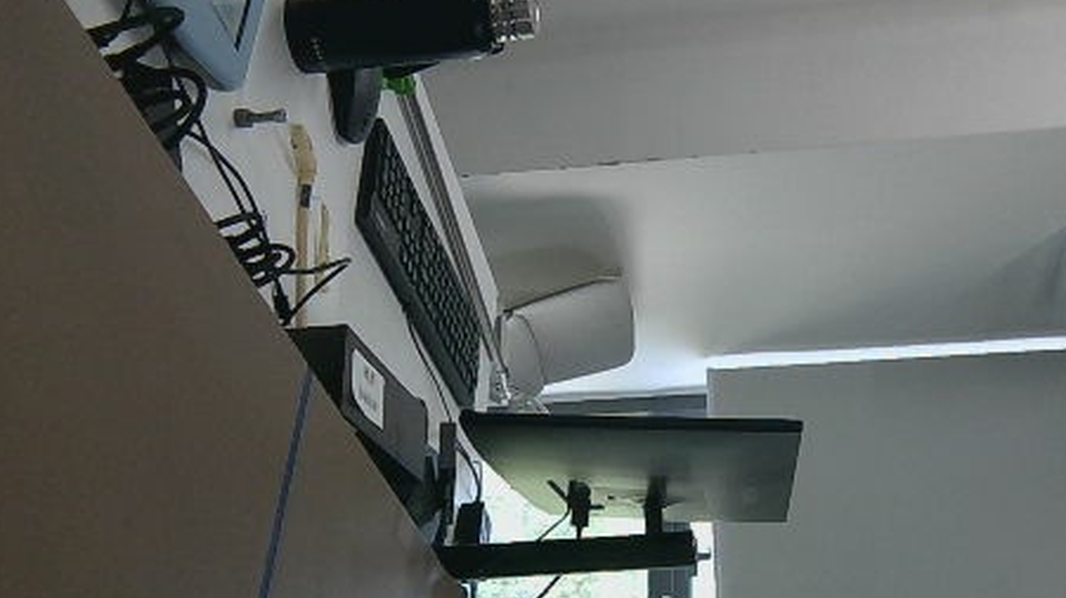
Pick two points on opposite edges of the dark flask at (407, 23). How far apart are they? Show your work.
Physical size ~ 22.8 cm
Opposite edges: (287, 35), (537, 12)
Size in the image = sqrt((537 - 287)**2 + (35 - 12)**2) = 251 px
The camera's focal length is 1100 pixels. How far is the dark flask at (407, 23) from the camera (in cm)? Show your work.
Depth = focal length * physical size / size in the image = 1100 * 22.8 / 251 = 99.9 cm
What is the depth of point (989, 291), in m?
2.663
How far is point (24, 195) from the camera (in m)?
0.467
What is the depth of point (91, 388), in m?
0.509
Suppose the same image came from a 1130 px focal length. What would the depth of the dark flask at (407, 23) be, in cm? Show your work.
Depth = focal length * physical size / size in the image = 1130 * 22.8 / 251 = 102.6 cm
